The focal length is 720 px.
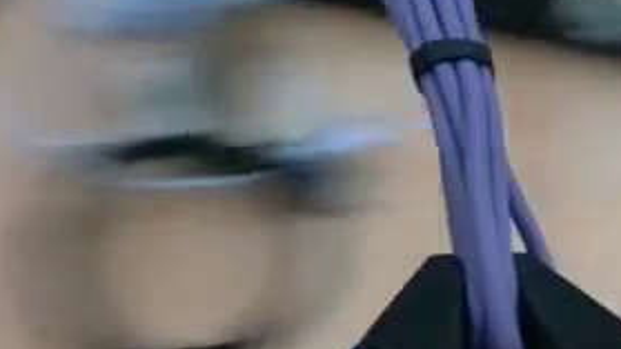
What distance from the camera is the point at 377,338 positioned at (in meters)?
0.076

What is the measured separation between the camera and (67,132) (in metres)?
0.370

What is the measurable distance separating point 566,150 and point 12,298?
0.308 metres

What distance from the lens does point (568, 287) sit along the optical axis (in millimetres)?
88

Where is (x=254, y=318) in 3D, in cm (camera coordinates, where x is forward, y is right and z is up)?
(31.0, -2.2, -6.1)

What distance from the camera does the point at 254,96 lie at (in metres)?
0.385

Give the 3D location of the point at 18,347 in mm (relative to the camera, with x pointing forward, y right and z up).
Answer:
(287, -107, -65)

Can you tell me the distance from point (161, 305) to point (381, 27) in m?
0.259

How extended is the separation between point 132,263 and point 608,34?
372 mm

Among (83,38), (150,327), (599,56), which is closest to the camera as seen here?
(150,327)

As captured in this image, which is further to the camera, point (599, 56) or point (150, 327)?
point (599, 56)

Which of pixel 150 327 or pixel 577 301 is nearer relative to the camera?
pixel 577 301

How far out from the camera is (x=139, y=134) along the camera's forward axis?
35.6 cm

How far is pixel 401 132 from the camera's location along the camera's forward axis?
0.413 metres

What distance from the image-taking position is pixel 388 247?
35.0 cm

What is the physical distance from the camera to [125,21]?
0.422 m

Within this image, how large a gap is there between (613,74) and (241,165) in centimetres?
29.6

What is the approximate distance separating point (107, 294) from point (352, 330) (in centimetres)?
10.2

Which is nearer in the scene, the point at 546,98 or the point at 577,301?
the point at 577,301

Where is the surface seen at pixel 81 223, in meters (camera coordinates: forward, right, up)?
(0.333, -0.099, -0.021)

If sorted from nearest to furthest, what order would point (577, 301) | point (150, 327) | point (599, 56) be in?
1. point (577, 301)
2. point (150, 327)
3. point (599, 56)

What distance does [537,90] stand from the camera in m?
0.466

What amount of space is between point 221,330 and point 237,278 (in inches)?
1.06
